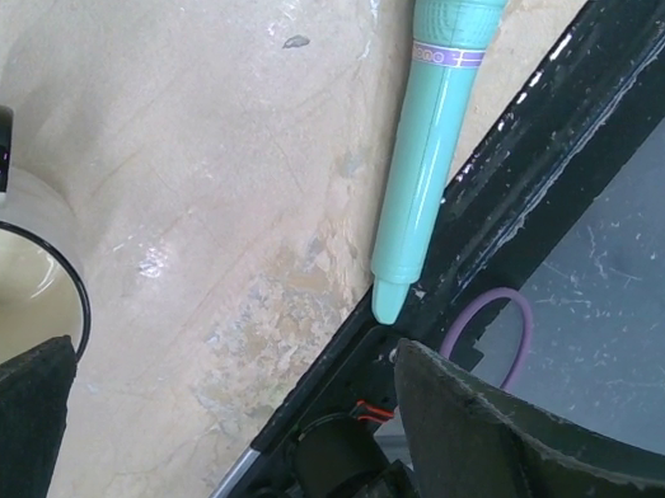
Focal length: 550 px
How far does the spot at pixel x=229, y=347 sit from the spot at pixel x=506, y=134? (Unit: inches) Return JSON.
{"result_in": 8.9}

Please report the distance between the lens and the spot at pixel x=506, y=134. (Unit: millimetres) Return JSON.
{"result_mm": 369}

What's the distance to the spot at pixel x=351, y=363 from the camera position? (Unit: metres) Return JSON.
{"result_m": 0.389}

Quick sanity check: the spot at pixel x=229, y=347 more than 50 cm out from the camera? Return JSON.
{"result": false}

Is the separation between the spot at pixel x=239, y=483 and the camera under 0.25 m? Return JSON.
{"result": false}

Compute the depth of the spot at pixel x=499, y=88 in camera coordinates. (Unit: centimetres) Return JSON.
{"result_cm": 35.3}

